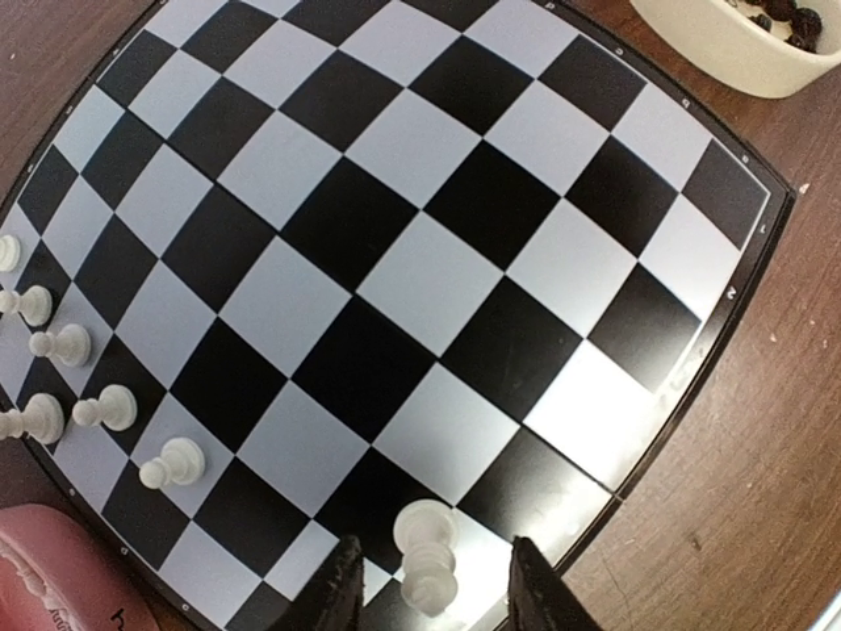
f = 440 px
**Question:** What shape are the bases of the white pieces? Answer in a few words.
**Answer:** Round, like discs.

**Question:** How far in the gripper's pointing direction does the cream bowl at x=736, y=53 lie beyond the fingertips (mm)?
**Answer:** 104 mm

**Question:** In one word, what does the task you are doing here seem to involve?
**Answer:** Chess

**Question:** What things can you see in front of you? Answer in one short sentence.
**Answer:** I see a black and white checkered board, several white chess pieces, a cream container with dark pieces in it, and part of a pink container on a wooden table.

